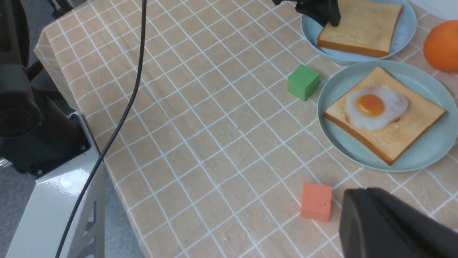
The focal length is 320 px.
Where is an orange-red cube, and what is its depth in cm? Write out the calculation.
Location: (317, 194)
Opposite edges: (314, 219), (318, 184)
Size in the image = √((318 − 314)² + (219 − 184)²) = 35 px
True size ≈ 4.4 cm
Distance from the camera = focal length × true size / size in the image = 320 × 4.4 / 35 = 40.2 cm
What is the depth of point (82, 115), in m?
0.565
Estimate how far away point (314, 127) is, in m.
0.488
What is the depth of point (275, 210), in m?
0.435
